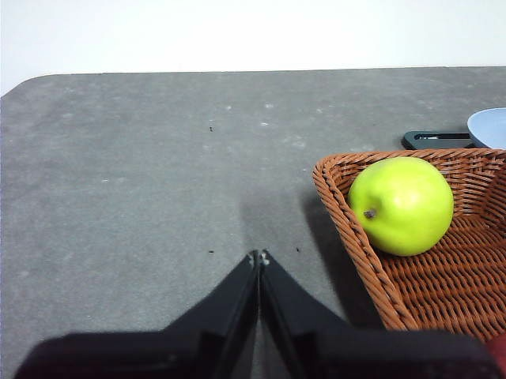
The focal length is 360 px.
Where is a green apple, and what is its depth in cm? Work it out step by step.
Location: (402, 205)
Endpoints: (375, 162), (433, 245)
Apparent span = √((433 - 375)² + (245 - 162)²) = 101 px
Actual span ≈ 7.2 cm
Depth = focal length · actual span / apparent span = 360 · 7.2 / 101 = 25.7 cm
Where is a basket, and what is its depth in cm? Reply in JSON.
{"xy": [356, 229], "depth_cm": 23.0}
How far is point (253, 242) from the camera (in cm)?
31.6
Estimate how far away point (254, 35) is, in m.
0.71
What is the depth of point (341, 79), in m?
0.72
